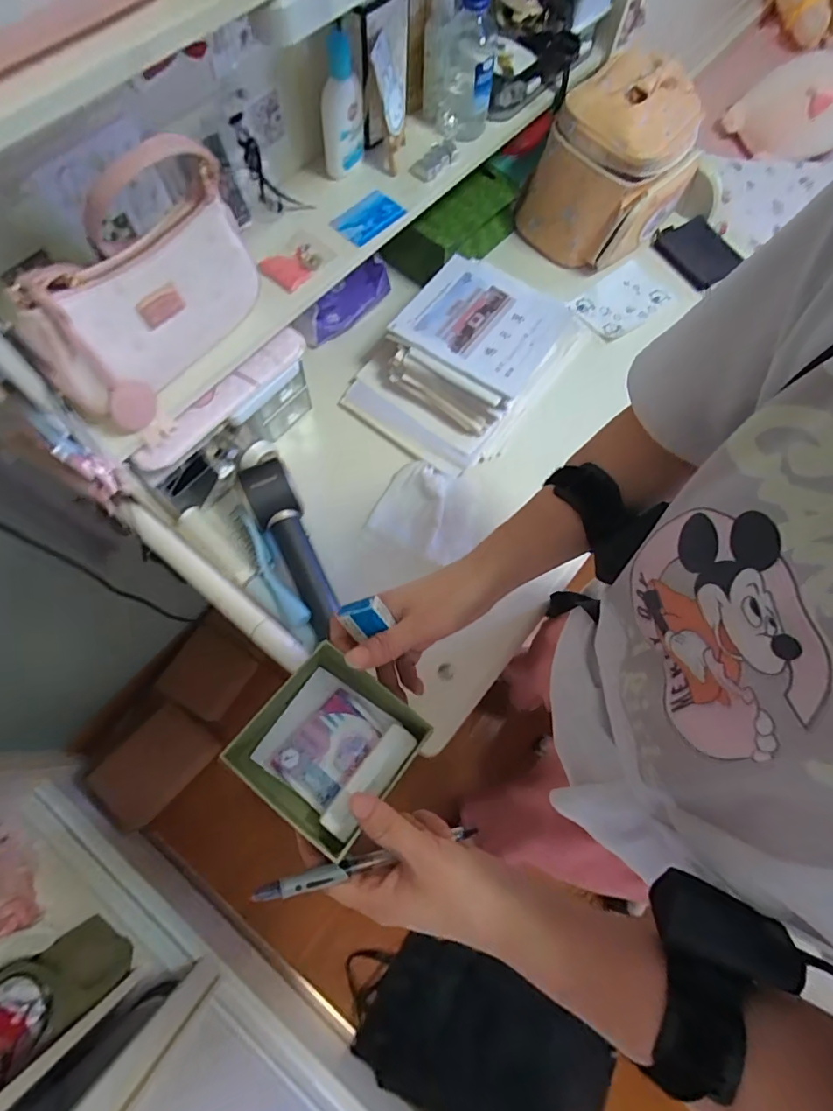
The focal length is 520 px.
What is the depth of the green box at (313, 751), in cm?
35.5
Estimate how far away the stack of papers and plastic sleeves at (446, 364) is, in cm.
69.6
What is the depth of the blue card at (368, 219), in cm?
62.8
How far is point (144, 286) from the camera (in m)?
0.43
